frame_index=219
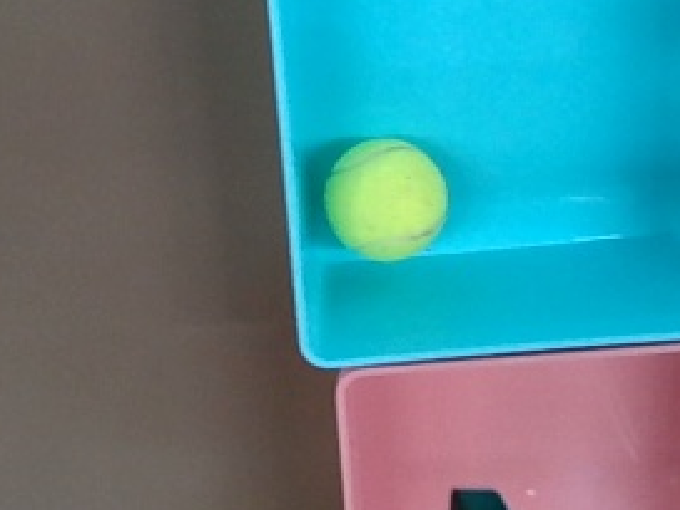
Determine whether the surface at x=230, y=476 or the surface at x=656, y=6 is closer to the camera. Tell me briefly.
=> The nearer one is the surface at x=656, y=6.
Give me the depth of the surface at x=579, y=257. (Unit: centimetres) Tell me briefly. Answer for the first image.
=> It's about 58 cm away.
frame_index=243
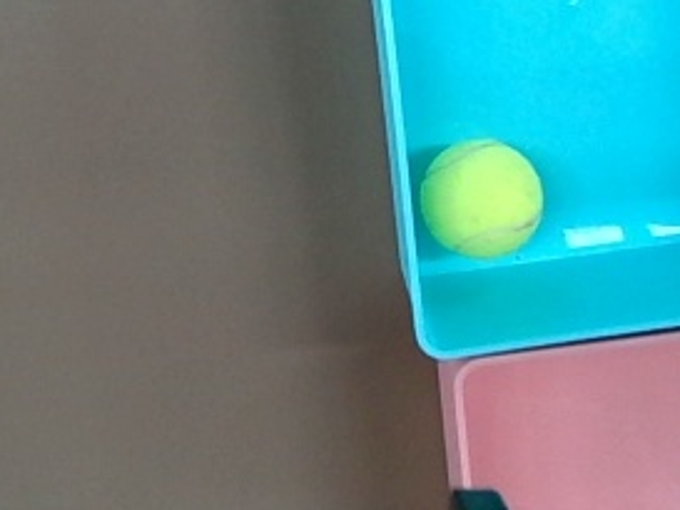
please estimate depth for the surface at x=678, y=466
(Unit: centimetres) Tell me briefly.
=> 64 cm or so.
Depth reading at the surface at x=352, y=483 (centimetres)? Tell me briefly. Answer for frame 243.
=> Depth: 62 cm.
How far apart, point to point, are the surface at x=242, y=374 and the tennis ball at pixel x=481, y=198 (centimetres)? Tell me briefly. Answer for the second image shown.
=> Around 19 cm.
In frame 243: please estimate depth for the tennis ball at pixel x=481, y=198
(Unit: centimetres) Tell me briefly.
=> Looks like 52 cm.
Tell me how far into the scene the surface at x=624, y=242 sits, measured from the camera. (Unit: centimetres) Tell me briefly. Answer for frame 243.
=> 60 cm or so.
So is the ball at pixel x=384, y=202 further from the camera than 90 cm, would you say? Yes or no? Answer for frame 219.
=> No.
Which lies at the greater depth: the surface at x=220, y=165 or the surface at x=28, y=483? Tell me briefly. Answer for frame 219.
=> The surface at x=28, y=483 is the more distant one.
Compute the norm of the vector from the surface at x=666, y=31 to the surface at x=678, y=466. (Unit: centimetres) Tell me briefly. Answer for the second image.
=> About 27 cm apart.
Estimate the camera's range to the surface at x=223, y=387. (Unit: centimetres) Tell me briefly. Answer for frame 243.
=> It's roughly 60 cm from the lens.
